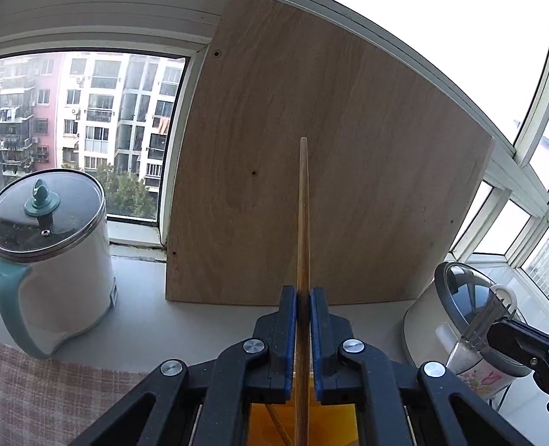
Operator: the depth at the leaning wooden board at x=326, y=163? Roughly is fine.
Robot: The camera is separated from the leaning wooden board at x=326, y=163 by 32 centimetres.
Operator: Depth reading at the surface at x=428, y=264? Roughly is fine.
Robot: The surface at x=428, y=264 lies at roughly 49 centimetres from the camera.
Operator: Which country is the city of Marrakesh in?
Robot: Marrakesh is in Morocco.
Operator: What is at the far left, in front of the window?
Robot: It is a white kettle-like pot with a teal handle and a see-through lid.
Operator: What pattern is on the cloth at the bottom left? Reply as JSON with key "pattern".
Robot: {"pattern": "checked"}
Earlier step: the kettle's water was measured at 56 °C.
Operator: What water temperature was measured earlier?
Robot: The water was measured at 56 °C.
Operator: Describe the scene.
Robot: A black gripper holds a thin wooden stick upright in front of a pale ledge by a window. A large wooden board stands behind it, with a kettle-like pot on the left and another lidded container on the right. Apartment buildings are visible outside.
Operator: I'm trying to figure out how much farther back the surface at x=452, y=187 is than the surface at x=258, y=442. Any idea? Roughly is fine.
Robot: How much farther the surface at x=452, y=187 is than the surface at x=258, y=442 from the camera: 19 centimetres.
